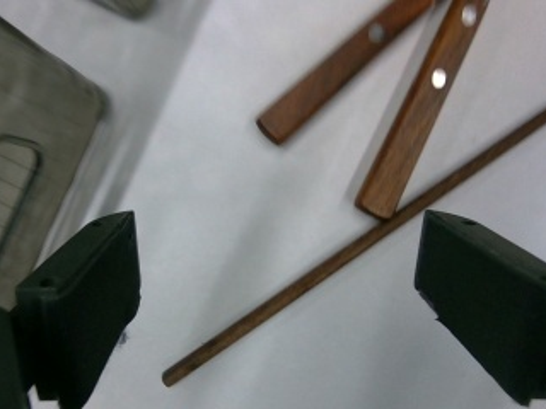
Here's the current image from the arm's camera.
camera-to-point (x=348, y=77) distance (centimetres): 16.0
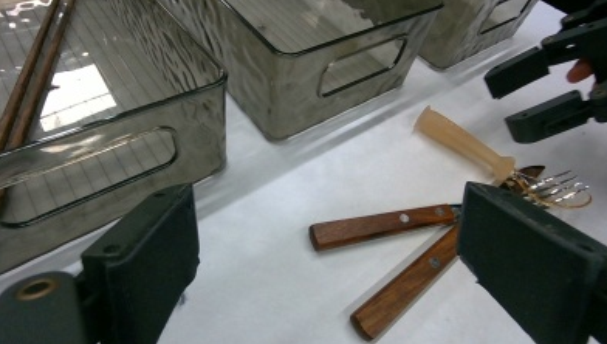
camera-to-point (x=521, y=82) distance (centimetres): 26.0
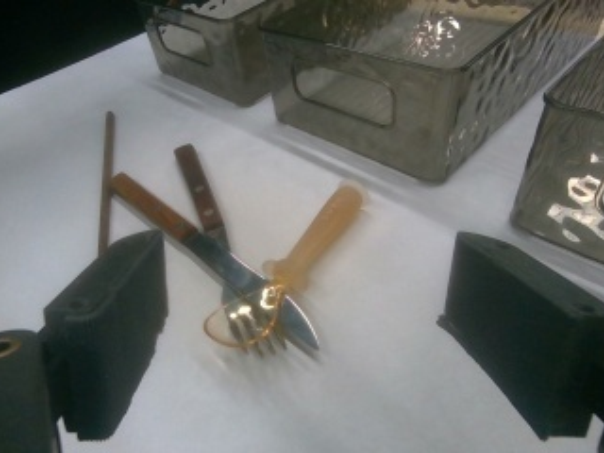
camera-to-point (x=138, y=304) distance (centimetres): 7.7
